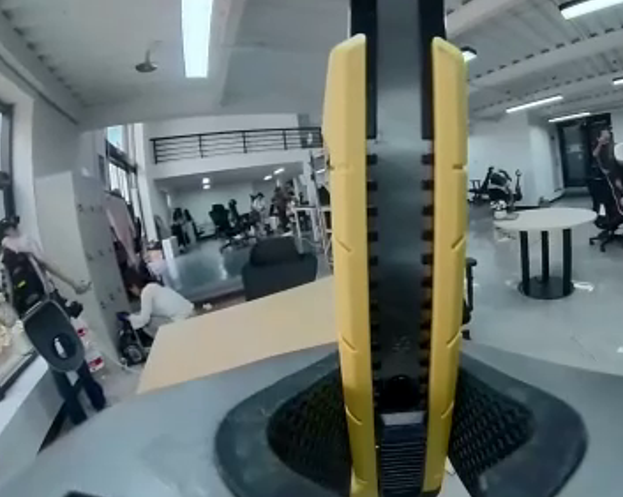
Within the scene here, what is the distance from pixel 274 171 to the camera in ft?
22.48

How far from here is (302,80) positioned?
11.145 ft

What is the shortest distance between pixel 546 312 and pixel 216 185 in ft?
24.53

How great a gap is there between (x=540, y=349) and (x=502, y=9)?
2.92 metres

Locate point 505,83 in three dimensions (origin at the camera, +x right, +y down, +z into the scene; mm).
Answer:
(3417, -3047, 3438)

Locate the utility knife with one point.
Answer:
[390,288]

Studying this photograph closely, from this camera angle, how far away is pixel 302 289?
1.59 meters

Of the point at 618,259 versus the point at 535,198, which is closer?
the point at 618,259

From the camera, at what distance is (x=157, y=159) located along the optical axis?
715.8cm

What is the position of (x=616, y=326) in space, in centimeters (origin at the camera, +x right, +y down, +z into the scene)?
(216.4, 71.2, 114.5)

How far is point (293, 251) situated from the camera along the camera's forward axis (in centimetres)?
179.5

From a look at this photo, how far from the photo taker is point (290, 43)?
2.41 metres

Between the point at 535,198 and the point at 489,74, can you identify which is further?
the point at 535,198

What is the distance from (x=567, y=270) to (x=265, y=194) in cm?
658.6

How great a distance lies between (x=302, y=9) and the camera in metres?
1.84

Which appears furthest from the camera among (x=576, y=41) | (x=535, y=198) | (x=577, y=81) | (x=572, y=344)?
(x=535, y=198)

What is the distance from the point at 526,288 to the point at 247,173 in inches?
261.60

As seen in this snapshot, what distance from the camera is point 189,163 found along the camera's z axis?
7.02m
